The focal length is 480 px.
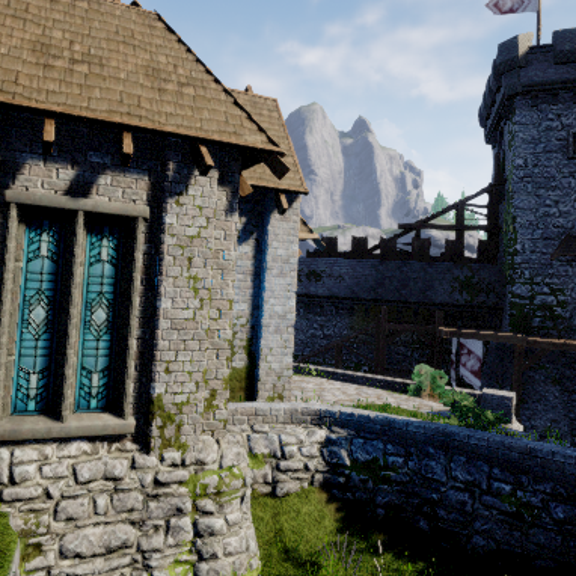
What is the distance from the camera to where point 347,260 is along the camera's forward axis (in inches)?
1319

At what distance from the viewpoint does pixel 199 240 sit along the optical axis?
859 cm

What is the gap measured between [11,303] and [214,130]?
461 cm

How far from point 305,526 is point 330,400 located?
543cm

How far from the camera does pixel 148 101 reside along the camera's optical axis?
8.11 metres

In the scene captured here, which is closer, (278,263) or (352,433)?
(352,433)

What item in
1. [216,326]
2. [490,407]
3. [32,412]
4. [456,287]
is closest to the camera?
[32,412]

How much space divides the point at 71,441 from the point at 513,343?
80.1ft

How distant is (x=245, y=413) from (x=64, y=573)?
468cm

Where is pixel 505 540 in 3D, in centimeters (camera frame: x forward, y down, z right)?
(992, 462, 391)

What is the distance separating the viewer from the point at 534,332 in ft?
97.3

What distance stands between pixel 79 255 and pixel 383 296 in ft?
89.4

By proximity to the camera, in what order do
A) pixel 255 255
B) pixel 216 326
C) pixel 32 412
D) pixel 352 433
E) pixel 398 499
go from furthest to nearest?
pixel 255 255, pixel 352 433, pixel 398 499, pixel 216 326, pixel 32 412

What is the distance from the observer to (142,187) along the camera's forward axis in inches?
324

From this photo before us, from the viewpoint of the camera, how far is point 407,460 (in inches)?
426

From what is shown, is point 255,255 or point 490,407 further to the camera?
point 490,407

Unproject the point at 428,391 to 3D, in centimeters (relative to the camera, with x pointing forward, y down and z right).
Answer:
(1871, 368, 494)

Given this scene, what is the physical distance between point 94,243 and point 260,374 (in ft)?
20.3

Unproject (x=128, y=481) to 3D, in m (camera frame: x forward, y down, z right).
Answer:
(8.00, 3.24, -2.70)

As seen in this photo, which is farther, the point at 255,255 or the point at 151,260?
the point at 255,255

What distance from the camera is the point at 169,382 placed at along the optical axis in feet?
27.6

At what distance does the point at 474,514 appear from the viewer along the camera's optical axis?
1017 centimetres

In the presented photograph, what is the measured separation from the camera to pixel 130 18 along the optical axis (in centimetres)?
927
